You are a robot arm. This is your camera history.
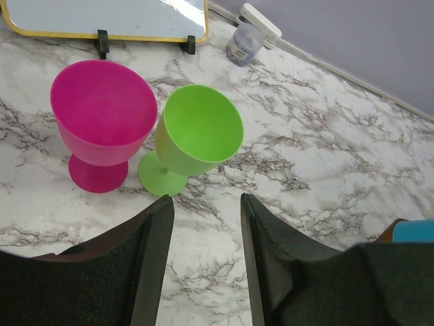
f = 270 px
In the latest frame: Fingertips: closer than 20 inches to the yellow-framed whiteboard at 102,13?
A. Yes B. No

A.

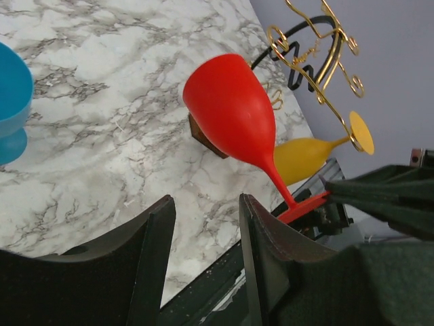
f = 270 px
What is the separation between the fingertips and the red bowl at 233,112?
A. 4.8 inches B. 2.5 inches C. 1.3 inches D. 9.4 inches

A.

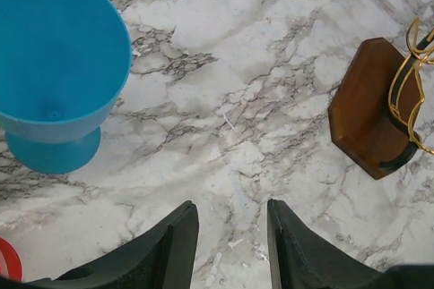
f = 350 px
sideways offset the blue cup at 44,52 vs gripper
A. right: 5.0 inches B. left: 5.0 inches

B.

